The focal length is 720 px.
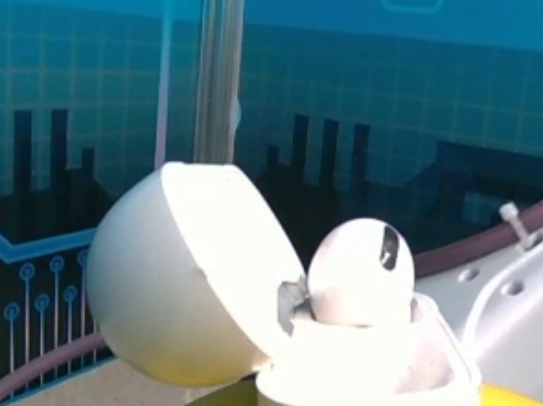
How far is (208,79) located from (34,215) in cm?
28.2

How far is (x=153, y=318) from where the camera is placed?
0.074 metres

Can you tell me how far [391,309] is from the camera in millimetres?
80

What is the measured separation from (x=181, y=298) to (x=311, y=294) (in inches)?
0.70

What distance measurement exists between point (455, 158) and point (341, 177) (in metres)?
0.150

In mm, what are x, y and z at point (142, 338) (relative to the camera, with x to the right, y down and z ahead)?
(-13, 14, 76)

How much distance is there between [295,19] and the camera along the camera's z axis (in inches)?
34.58

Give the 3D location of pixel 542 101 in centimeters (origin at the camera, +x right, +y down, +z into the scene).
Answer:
(28.2, -10.5, 71.7)

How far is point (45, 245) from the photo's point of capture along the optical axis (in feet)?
2.634

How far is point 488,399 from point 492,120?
0.712 m

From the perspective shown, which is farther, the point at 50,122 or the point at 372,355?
the point at 50,122

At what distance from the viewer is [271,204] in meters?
0.940

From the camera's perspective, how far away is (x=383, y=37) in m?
0.813

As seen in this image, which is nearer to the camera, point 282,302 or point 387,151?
point 282,302

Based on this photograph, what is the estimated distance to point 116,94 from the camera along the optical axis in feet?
2.760

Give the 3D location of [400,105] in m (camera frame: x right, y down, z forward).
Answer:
(0.149, -0.113, 0.814)

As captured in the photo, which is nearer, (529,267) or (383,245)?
(383,245)

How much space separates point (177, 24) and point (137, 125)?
0.136 meters

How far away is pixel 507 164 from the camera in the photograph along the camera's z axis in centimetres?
75.0

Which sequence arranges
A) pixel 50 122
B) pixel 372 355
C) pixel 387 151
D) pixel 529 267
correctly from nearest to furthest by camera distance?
pixel 372 355 → pixel 529 267 → pixel 50 122 → pixel 387 151

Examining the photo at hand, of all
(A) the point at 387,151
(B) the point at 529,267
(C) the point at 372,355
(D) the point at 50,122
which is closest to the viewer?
(C) the point at 372,355

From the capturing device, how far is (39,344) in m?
0.826

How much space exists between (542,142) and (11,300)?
22.72 inches
